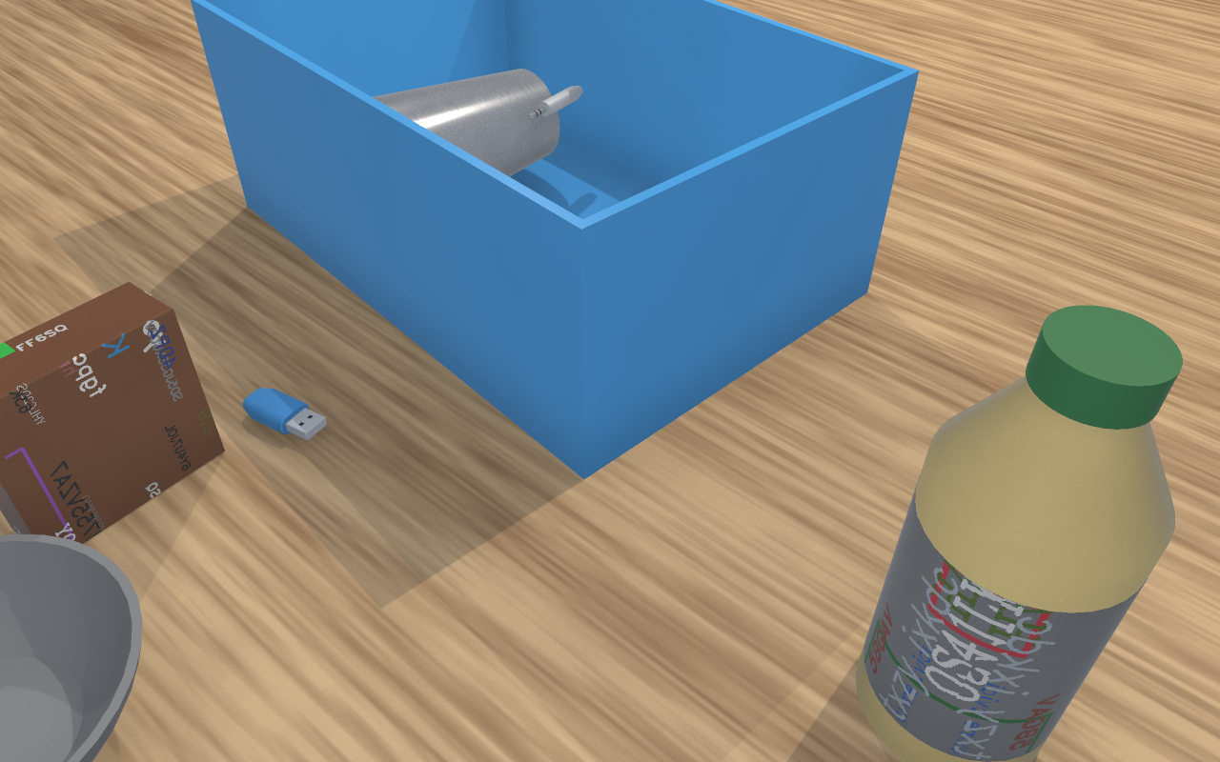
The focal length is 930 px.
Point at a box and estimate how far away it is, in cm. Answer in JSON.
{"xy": [98, 415], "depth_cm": 33.9}
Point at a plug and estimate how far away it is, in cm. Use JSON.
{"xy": [283, 412], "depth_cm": 40.0}
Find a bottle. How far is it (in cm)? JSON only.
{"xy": [1023, 546], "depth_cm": 22.3}
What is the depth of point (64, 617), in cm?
31.5
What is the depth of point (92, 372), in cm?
33.0
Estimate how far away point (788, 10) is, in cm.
81.6
